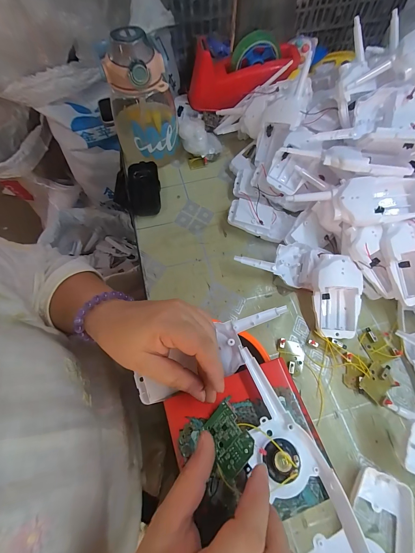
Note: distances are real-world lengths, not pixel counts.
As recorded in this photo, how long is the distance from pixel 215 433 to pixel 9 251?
0.283 m

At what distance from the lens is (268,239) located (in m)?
0.391

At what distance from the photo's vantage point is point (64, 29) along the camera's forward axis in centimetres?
50.9

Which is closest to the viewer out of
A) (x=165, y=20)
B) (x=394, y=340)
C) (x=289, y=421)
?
(x=289, y=421)

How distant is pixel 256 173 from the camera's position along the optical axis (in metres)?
0.408

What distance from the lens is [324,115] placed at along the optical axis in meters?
0.376

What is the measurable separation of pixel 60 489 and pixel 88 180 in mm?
791

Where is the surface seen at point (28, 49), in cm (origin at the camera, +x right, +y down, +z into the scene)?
(-38.6, -49.0, 53.6)

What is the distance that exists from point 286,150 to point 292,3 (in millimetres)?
813

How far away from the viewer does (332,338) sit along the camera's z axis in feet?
1.072

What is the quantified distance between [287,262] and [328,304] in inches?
3.18

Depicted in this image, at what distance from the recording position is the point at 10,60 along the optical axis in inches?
21.45

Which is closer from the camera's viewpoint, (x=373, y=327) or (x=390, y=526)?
(x=390, y=526)

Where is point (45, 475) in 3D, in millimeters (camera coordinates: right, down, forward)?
(-127, 156, 194)

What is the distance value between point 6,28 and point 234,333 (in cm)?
76.6

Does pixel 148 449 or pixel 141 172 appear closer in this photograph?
pixel 148 449

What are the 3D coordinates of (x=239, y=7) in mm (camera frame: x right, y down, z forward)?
(57, -478, 441)

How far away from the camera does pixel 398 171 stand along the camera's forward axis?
317mm

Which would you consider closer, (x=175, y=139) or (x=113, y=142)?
(x=175, y=139)

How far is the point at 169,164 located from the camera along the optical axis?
19.01 inches

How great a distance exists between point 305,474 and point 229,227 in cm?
32.5

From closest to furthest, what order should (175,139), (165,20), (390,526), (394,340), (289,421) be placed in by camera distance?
1. (289,421)
2. (390,526)
3. (394,340)
4. (175,139)
5. (165,20)

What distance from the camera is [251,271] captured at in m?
0.377
